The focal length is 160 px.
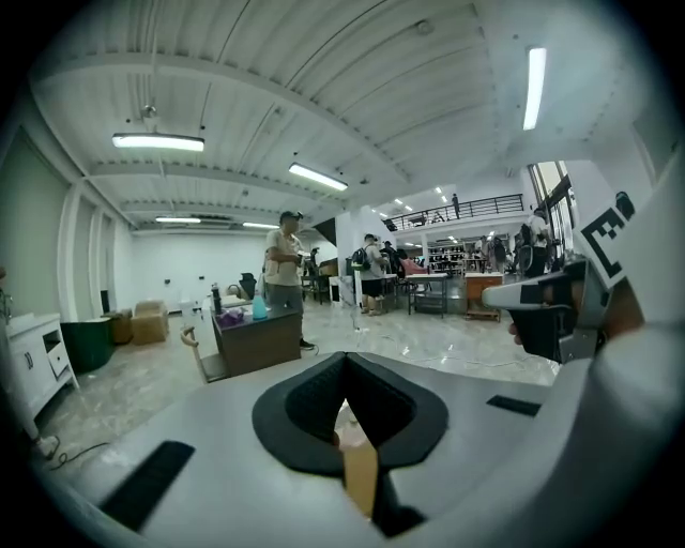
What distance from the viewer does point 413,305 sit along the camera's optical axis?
318.8 centimetres

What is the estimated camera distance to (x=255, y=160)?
210.4 cm

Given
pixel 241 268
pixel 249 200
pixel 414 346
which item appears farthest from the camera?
pixel 241 268

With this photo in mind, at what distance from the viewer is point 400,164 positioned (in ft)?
8.566

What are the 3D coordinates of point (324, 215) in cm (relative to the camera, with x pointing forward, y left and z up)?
(475.0, 58.1, 174.2)

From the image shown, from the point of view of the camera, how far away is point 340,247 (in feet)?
15.712

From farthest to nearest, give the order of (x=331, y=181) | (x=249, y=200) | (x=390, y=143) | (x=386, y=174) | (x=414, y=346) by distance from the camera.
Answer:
(x=249, y=200)
(x=386, y=174)
(x=331, y=181)
(x=390, y=143)
(x=414, y=346)

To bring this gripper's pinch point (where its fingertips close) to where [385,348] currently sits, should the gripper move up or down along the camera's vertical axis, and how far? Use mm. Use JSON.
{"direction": "down", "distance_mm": 875}

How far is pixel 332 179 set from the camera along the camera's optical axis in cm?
257.2

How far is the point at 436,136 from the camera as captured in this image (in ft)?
5.858

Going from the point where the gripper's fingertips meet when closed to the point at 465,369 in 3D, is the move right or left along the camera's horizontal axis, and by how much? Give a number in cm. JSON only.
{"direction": "right", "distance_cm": 113.7}

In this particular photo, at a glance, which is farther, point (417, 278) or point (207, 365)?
point (417, 278)

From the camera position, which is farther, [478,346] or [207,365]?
[478,346]

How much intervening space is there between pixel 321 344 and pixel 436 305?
2.272 meters

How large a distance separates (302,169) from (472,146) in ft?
9.319

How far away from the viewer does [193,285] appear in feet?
11.468

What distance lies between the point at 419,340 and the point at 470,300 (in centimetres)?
142.2

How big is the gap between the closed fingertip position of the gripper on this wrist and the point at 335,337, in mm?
2326

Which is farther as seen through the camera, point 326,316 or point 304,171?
point 326,316

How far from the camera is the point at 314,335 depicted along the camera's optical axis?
2365 mm

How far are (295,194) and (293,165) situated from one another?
4.038 feet

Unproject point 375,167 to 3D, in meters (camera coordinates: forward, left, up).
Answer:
(2.712, -0.592, 1.994)

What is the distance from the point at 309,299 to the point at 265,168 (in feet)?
13.117

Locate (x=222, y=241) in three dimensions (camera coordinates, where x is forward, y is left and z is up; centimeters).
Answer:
(405.1, 358.4, 92.1)

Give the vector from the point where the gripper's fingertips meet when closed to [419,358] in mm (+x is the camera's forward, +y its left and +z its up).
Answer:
(1425, -805, -874)

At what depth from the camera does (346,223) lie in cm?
458.5

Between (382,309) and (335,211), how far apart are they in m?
3.001
